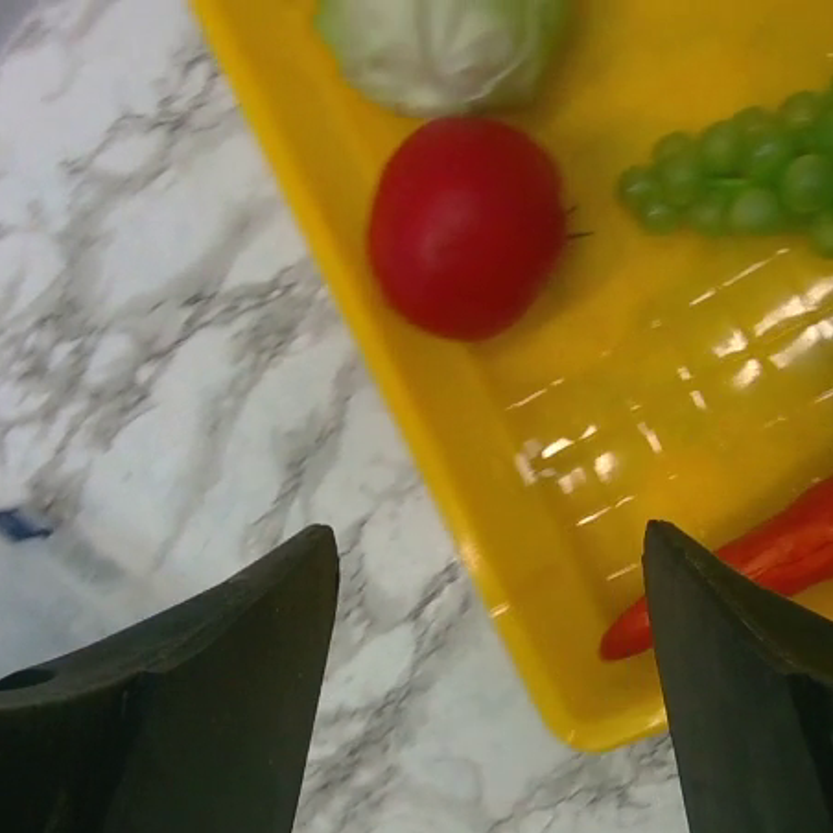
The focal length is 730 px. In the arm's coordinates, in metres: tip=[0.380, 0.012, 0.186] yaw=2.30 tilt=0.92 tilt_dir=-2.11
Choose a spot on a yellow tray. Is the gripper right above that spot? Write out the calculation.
Yellow tray: at (669, 386)
Going straight down, the gripper lands at: (647, 488)
Error right in the picture ≈ 0.010 m
Error up in the picture ≈ 0.042 m
Picture right, in the arm's axes = (cos(yaw), sin(yaw)) = (cos(2.30), sin(2.30)) = (-0.666, 0.746)
Picture up, in the arm's axes = (-sin(yaw), cos(yaw)) = (-0.746, -0.666)
Move = error right × picture right + error up × picture up = 0.010 × (-0.666, 0.746) + 0.042 × (-0.746, -0.666) = (-0.038, -0.021) m
New position = tip + move = (0.380, 0.012) + (-0.038, -0.021) = (0.342, -0.009) m
Distance to move = √((-0.038)² + (-0.021)²) = 0.043 m
Lined up (within 0.02 m)? 0.043 ≥ 0.02, so no
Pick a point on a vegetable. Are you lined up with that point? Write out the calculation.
Vegetable: at (424, 56)
Going straight down, the gripper lands at: (647, 488)
Error right in the picture ≈ -0.060 m
Error up in the picture ≈ 0.156 m
Picture right, in the arm's axes = (cos(yaw), sin(yaw)) = (cos(2.30), sin(2.30)) = (-0.666, 0.746)
Picture up, in the arm's axes = (-sin(yaw), cos(yaw)) = (-0.746, -0.666)
Move = error right × picture right + error up × picture up = -0.060 × (-0.666, 0.746) + 0.156 × (-0.746, -0.666) = (-0.076, -0.149) m
New position = tip + move = (0.380, 0.012) + (-0.076, -0.149) = (0.304, -0.137) m
Distance to move = √((-0.076)² + (-0.149)²) = 0.167 m
Lined up (within 0.02 m)? 0.167 ≥ 0.02, so no
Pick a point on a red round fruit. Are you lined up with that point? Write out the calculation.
Red round fruit: at (469, 212)
Going straight down, the gripper lands at: (647, 488)
Error right in the picture ≈ -0.045 m
Error up in the picture ≈ 0.099 m
Picture right, in the arm's axes = (cos(yaw), sin(yaw)) = (cos(2.30), sin(2.30)) = (-0.666, 0.746)
Picture up, in the arm's axes = (-sin(yaw), cos(yaw)) = (-0.746, -0.666)
Move = error right × picture right + error up × picture up = -0.045 × (-0.666, 0.746) + 0.099 × (-0.746, -0.666) = (-0.044, -0.100) m
New position = tip + move = (0.380, 0.012) + (-0.044, -0.100) = (0.336, -0.088) m
Distance to move = √((-0.044)² + (-0.100)²) = 0.109 m
Lined up (within 0.02 m)? 0.109 ≥ 0.02, so no
